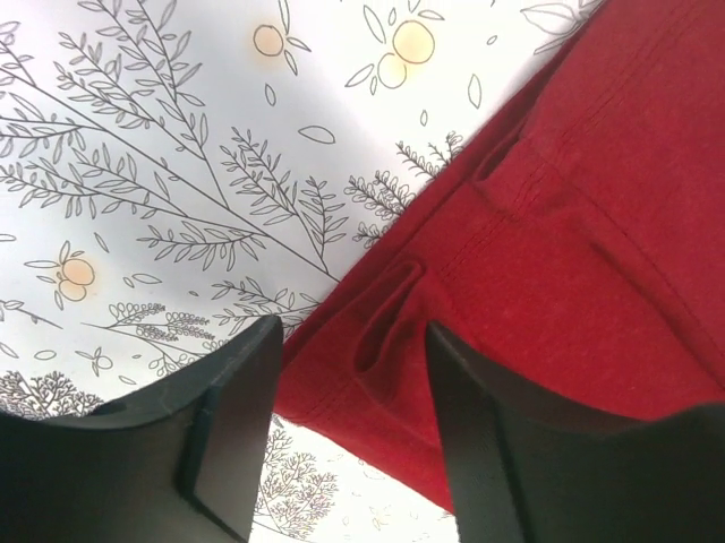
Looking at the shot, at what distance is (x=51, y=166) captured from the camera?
0.134m

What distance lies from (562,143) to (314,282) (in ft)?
0.305

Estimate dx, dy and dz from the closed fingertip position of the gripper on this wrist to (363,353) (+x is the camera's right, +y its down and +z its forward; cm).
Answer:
(0.5, 0.9, 0.7)

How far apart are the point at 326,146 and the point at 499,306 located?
0.283 ft

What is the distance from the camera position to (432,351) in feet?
0.446

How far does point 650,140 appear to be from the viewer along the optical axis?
145mm

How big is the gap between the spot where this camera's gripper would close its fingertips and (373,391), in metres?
0.026

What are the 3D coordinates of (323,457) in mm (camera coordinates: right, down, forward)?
(-13, 80, 193)

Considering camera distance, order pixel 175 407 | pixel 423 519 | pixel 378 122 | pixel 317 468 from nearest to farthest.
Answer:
pixel 175 407 < pixel 378 122 < pixel 317 468 < pixel 423 519

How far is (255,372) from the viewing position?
11.6 centimetres

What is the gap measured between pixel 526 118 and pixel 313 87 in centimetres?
6.5

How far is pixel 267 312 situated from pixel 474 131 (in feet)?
0.308

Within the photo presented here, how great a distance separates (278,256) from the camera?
0.153m

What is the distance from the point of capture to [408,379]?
0.160m

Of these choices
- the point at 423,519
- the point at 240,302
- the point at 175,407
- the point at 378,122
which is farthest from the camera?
the point at 423,519

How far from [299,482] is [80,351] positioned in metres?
0.106

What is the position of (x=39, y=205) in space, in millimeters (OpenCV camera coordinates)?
(-99, -22, 138)

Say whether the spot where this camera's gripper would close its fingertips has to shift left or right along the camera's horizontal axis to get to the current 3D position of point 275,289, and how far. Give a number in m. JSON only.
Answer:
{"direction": "left", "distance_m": 0.026}

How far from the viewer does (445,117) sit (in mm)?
140

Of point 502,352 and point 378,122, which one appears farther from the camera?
point 502,352

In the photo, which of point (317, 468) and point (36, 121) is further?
point (317, 468)

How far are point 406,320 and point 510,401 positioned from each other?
0.073 metres

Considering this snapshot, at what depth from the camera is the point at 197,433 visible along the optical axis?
0.077 meters

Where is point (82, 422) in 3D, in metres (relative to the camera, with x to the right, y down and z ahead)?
(-0.038, 0.020, 0.061)

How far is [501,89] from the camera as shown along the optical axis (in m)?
0.138

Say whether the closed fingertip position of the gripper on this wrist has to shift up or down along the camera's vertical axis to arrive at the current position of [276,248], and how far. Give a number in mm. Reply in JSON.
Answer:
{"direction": "up", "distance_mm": 27}
